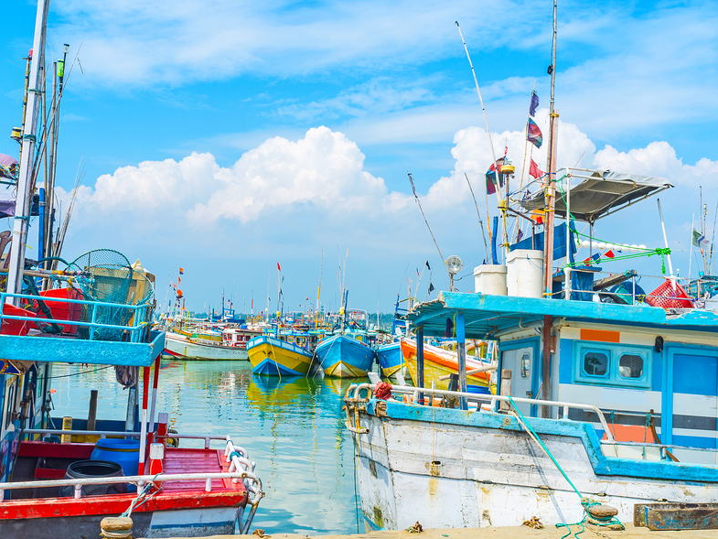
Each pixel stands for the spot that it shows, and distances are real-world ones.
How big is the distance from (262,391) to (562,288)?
2843 cm

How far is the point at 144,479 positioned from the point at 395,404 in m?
3.45

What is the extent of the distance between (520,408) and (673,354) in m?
2.51

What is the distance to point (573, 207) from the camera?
12315 mm

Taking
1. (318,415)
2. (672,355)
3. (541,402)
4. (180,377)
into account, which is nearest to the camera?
(541,402)

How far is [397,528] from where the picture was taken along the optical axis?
8963 mm

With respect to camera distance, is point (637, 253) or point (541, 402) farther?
point (637, 253)

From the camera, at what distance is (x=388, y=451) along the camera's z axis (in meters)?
9.08

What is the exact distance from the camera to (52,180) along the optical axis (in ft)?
46.6

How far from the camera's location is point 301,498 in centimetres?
1382

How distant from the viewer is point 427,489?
895 cm

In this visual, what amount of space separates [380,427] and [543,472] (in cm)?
230

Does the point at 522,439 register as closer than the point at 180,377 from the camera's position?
Yes

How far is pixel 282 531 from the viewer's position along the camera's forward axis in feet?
37.0

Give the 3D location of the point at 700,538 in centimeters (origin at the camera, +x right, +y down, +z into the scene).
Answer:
(414, 327, 805)

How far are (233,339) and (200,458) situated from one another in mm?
55981

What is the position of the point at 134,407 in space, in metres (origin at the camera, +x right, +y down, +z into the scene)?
(-3.92, 2.42, 11.04)

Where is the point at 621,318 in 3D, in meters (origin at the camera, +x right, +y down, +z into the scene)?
(3.89, 0.72, 9.77)

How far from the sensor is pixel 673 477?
923 cm

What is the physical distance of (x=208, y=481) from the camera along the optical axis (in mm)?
8345

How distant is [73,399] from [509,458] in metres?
25.6

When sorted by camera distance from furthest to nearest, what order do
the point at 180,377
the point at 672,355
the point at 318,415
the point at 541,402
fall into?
the point at 180,377
the point at 318,415
the point at 672,355
the point at 541,402
